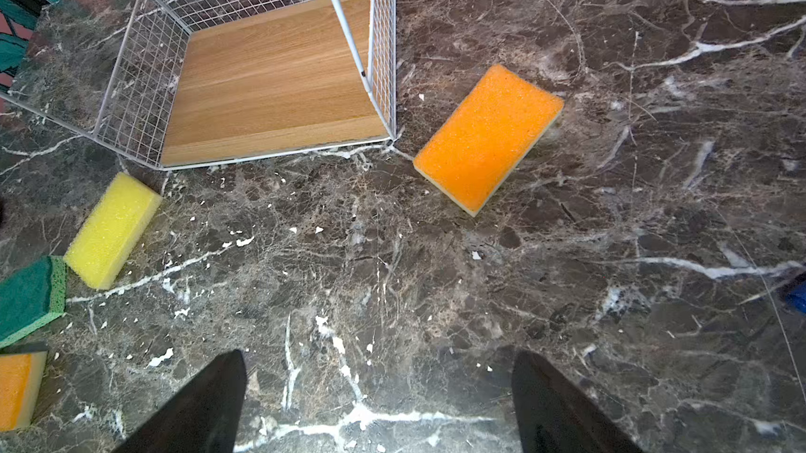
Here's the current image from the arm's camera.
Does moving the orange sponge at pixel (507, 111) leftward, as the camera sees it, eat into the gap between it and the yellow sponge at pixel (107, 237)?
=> Yes
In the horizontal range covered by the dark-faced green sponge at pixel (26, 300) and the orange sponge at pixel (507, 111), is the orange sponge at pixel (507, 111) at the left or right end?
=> Right
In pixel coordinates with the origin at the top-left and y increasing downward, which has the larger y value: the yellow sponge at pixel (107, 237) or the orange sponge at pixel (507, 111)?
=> The yellow sponge
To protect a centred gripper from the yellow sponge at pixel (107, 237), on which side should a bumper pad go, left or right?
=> Left
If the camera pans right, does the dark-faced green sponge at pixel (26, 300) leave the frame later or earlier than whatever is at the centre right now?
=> Earlier
